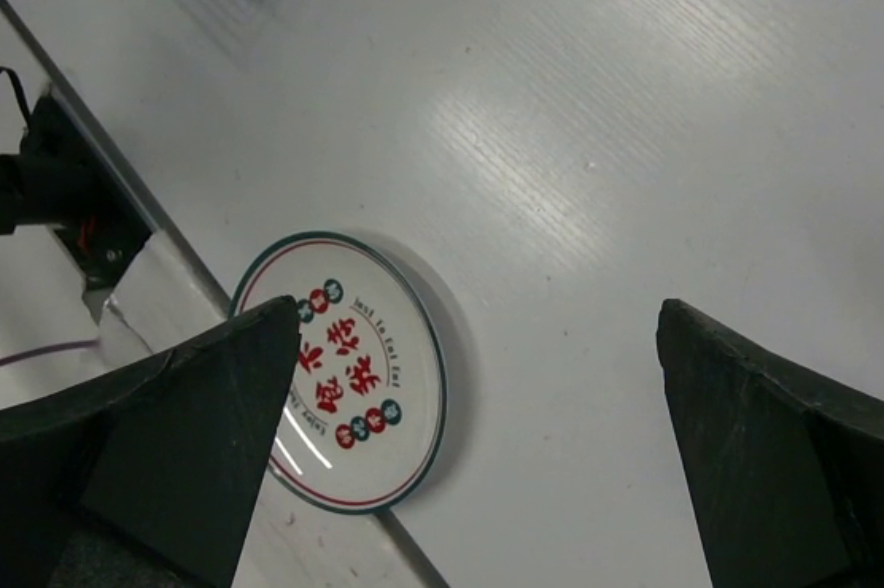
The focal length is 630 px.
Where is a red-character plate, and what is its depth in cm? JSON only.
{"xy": [360, 436], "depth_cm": 44.7}
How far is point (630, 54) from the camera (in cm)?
34.3
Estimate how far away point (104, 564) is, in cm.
7.8
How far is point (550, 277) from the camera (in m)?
0.37
